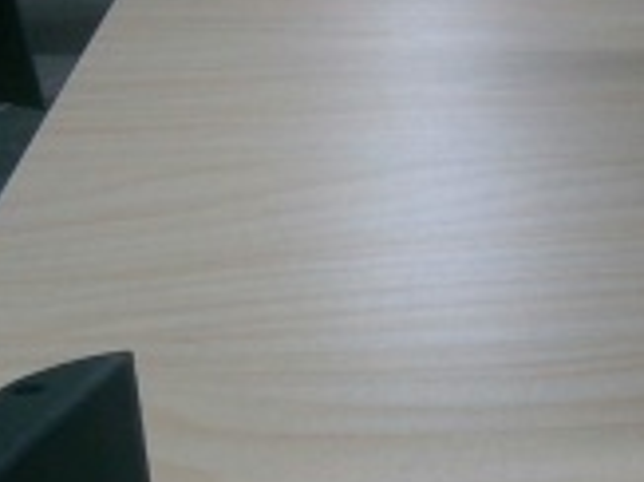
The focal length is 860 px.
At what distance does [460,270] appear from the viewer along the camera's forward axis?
0.960 ft

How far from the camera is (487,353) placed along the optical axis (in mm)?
257

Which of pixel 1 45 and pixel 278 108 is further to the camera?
pixel 1 45

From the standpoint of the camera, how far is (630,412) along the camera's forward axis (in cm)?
23.1

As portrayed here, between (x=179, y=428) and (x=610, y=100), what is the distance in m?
0.254

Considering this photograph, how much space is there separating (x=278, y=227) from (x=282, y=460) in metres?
0.107

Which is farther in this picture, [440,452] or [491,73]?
[491,73]

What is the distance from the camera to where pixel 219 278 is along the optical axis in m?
0.296

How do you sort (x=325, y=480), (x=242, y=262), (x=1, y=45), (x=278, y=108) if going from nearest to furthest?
(x=325, y=480) → (x=242, y=262) → (x=278, y=108) → (x=1, y=45)

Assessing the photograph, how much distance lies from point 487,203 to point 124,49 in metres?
0.207

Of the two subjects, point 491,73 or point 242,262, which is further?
point 491,73

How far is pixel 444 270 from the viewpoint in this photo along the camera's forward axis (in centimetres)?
29.3

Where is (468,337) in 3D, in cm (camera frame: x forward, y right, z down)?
(26.3, 4.6, 3.0)

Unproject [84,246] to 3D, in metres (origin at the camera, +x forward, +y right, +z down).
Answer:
(0.316, -0.079, 0.003)

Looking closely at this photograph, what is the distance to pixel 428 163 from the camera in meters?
0.351

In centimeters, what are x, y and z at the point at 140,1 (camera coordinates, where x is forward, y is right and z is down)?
(48.7, -9.1, -12.4)

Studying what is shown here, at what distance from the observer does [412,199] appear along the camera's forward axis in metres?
0.330

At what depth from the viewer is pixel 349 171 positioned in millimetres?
347

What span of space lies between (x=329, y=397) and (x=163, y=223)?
0.349 feet

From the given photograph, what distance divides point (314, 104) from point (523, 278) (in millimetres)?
148

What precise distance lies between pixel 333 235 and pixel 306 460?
4.02 inches

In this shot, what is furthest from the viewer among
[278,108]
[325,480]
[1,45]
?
[1,45]

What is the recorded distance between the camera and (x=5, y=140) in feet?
5.067
